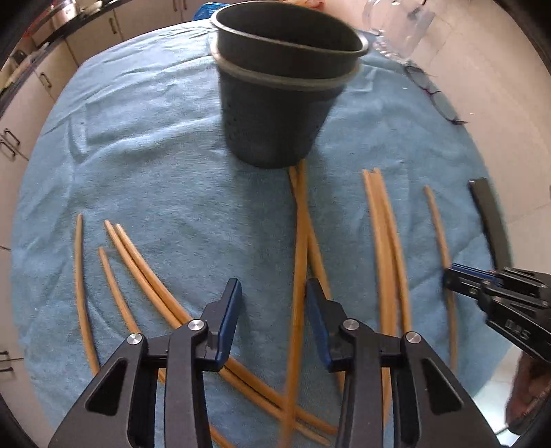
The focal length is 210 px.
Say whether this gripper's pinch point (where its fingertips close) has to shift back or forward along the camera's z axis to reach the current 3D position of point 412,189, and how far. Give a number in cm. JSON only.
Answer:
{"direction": "forward", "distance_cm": 3.6}

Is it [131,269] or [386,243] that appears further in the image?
[386,243]

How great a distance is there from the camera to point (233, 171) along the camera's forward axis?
0.15m

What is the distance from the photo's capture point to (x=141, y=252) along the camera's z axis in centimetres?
12.4

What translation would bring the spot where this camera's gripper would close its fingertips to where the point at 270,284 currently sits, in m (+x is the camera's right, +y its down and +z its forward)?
(-0.002, -0.001, 0.000)

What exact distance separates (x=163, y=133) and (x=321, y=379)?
0.23 metres

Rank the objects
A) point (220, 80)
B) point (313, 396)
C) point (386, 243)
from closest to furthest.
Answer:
1. point (220, 80)
2. point (313, 396)
3. point (386, 243)

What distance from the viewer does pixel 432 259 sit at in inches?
5.88

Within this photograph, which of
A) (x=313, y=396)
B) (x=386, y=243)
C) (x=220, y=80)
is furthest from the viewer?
(x=386, y=243)

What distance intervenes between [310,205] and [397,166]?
0.10 metres

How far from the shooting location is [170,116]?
0.16 metres

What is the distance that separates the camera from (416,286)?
14.1cm

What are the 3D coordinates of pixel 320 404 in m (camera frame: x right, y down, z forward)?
(0.033, 0.122, 0.109)

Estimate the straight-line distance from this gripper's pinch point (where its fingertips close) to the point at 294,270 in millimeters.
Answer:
16

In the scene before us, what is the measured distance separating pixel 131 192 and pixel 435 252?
262mm

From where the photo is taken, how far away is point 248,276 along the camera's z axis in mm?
130

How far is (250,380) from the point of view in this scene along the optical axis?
10.7 cm

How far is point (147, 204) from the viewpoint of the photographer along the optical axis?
134 millimetres

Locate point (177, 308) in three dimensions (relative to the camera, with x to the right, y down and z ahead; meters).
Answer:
(-0.059, 0.048, 0.114)

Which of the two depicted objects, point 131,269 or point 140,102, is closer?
point 131,269

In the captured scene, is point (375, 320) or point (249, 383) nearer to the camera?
point (249, 383)

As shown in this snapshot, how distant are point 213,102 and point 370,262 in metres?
0.19

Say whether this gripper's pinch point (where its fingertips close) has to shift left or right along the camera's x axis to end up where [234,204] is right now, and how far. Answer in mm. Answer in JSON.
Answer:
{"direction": "left", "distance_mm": 27}

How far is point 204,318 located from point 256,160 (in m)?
0.11

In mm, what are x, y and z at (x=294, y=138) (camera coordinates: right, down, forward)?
(12, -56, 121)

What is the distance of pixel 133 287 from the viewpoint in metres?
0.12
